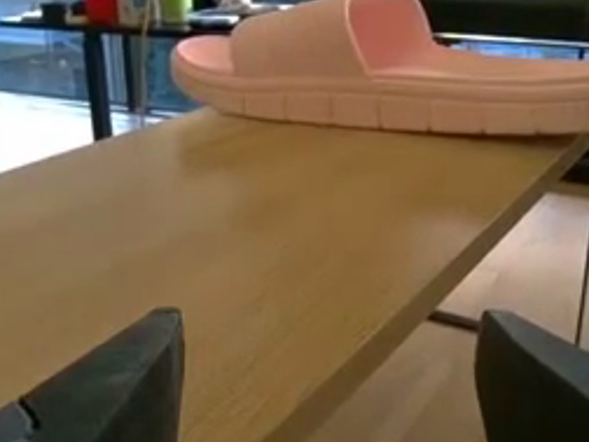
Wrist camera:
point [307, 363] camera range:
0.182 m
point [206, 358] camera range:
0.183 m
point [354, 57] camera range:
0.381 m
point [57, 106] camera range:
4.784 m
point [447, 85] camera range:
0.374 m
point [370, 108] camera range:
0.389 m
